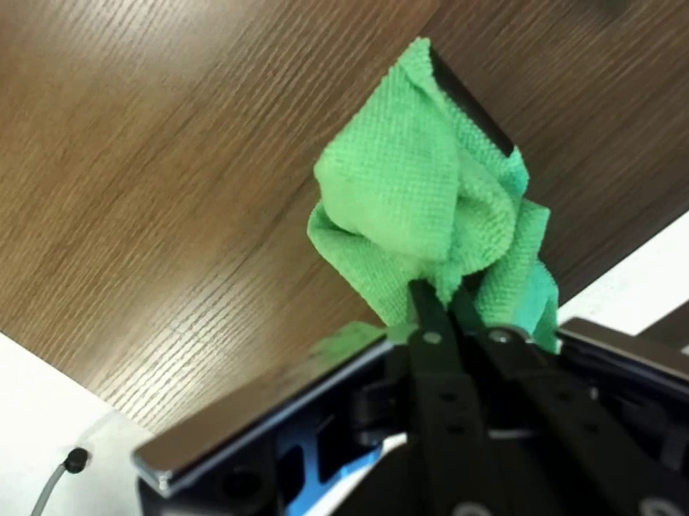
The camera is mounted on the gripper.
Input: Do you think the surface at (512,369) or the green cloth at (403,193) is closer to the camera?
Output: the surface at (512,369)
Input: I need to know which of the surface at (125,319) and the surface at (579,398) is farther from the camera.
Output: the surface at (125,319)
Input: I need to know which is nearer the camera, the surface at (448,22) or the surface at (84,382).
Output: the surface at (448,22)
Input: Depth reading at the surface at (296,120)? (in centimetres) No need to be exact.
Output: 27cm
Input: What's the z-distance of the surface at (513,485) from the camera? (in centimetres) No need to be exact.
Output: 8cm
Input: From the surface at (579,398), how far is the green cloth at (403,193)? (in centimetres) No need to be exact.
Output: 8cm
